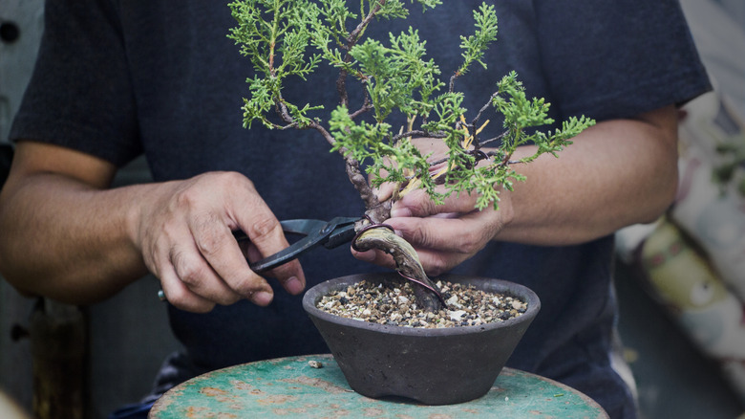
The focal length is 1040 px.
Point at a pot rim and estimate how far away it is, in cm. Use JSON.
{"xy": [421, 332], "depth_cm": 77.9}
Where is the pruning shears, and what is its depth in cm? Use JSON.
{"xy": [308, 242], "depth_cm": 87.2}
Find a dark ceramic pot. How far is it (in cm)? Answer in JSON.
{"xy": [421, 347], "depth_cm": 78.7}
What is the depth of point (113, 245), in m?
1.10
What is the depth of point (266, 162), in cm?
119.3
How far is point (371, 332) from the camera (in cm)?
78.9
